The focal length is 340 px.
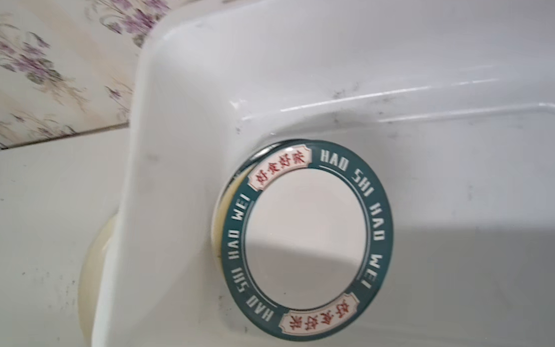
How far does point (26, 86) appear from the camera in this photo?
509mm

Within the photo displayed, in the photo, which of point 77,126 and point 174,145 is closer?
point 174,145

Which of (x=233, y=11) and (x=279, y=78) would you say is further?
(x=279, y=78)

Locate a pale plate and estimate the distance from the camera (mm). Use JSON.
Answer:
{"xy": [225, 211], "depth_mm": 370}

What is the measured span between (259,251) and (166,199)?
0.352ft

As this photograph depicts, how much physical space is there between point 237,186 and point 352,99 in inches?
6.09

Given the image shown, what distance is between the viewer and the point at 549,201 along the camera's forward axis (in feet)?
0.966

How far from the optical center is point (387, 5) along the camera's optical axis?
0.918ft

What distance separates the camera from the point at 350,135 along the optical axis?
37.6 cm

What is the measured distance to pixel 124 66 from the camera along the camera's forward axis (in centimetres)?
45.4

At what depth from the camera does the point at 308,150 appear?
34.4 centimetres

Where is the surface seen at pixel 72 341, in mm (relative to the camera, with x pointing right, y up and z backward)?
(-297, -227, -448)

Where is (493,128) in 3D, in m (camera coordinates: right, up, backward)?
(0.198, 0.038, -0.327)

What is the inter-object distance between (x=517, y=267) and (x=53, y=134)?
2.351 ft

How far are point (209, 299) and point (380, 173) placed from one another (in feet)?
0.739

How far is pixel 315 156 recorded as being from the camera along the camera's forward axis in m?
0.342

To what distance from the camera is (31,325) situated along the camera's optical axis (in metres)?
0.488

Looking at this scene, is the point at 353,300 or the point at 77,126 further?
the point at 77,126
